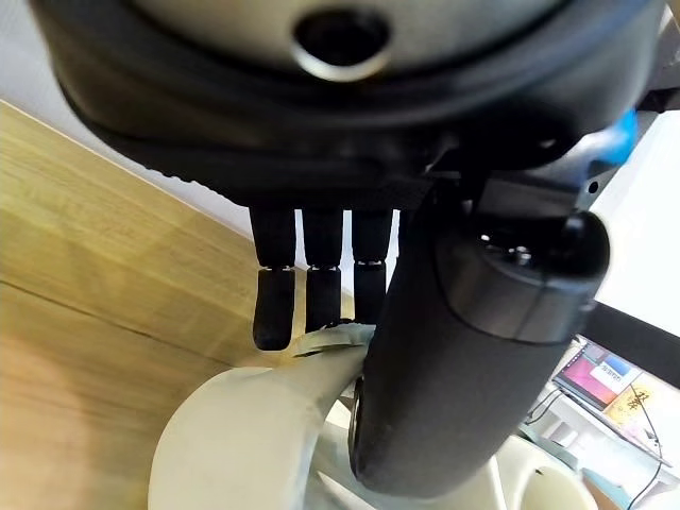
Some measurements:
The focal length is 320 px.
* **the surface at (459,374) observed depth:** 62 millimetres
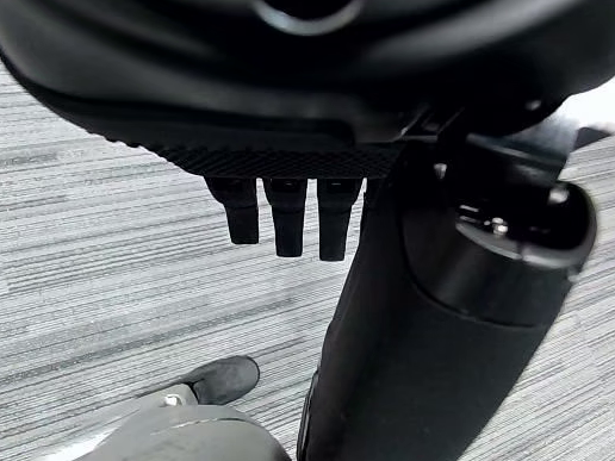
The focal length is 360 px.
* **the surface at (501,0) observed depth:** 42 millimetres
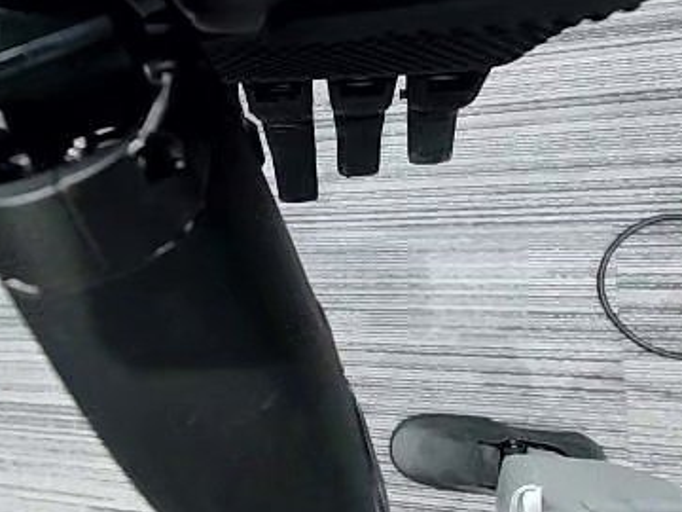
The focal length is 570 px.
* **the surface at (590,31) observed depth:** 627 millimetres
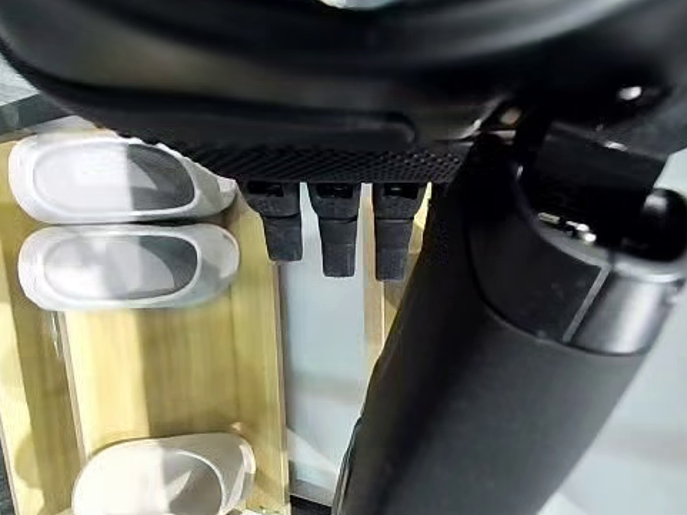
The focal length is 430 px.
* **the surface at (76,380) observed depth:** 474 millimetres
